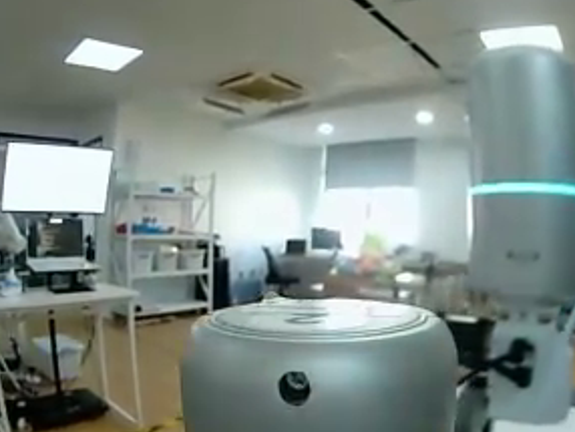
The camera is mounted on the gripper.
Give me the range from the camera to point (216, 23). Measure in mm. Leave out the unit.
3034
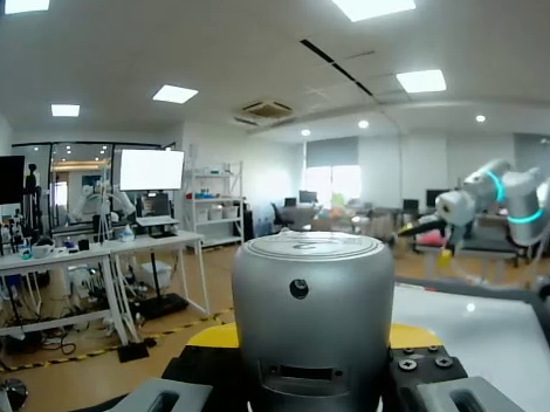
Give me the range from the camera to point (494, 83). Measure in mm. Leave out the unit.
1991
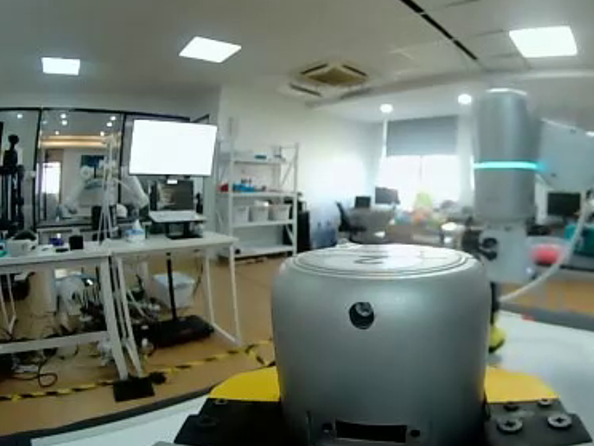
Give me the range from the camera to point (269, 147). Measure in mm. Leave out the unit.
5278
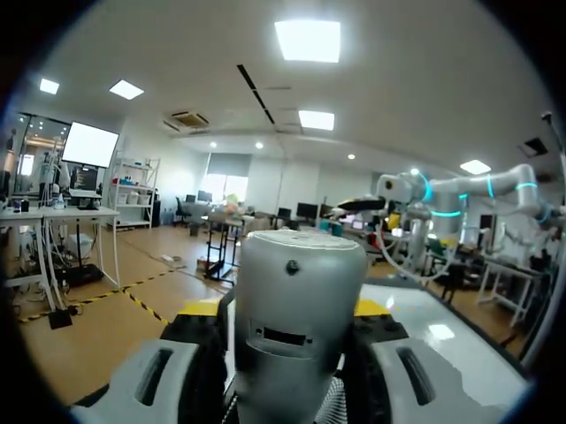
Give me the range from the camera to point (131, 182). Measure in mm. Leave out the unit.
2979
